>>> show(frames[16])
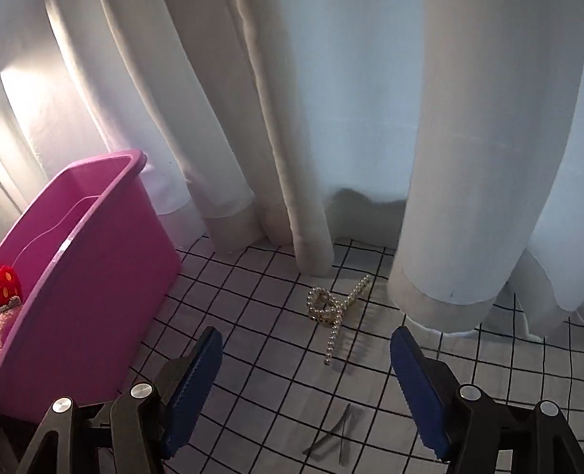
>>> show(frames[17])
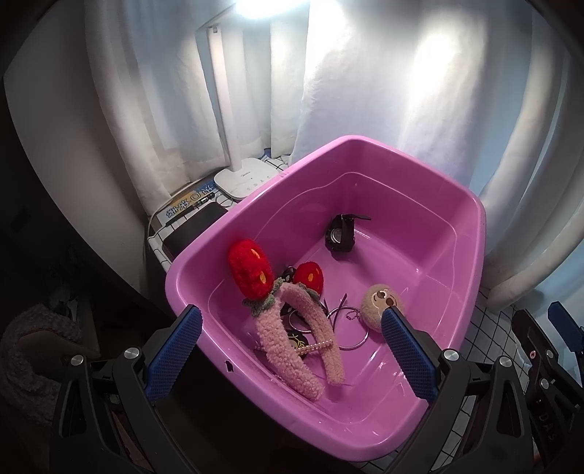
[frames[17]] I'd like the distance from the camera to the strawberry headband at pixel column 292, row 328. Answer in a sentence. The strawberry headband at pixel column 292, row 328 sits 32.4 cm from the camera.
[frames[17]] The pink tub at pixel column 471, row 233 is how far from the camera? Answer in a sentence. The range from the camera to the pink tub at pixel column 471, row 233 is 22.3 cm.
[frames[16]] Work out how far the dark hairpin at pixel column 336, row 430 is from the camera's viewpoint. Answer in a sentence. The estimated depth of the dark hairpin at pixel column 336, row 430 from the camera is 23.5 cm.
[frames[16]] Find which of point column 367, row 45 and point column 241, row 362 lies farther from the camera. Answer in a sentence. Of the two, point column 367, row 45 and point column 241, row 362, the farther is point column 241, row 362.
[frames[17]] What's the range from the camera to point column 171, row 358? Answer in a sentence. From where the picture was taken, point column 171, row 358 is about 7.3 cm away.
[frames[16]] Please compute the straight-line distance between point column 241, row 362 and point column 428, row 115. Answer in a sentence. The 3D distance between point column 241, row 362 and point column 428, row 115 comes to 29.5 cm.
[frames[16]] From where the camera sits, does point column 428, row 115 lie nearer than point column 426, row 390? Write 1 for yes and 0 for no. 0
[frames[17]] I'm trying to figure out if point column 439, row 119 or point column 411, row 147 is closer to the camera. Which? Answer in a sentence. Of point column 439, row 119 and point column 411, row 147, nearest the camera position is point column 439, row 119.
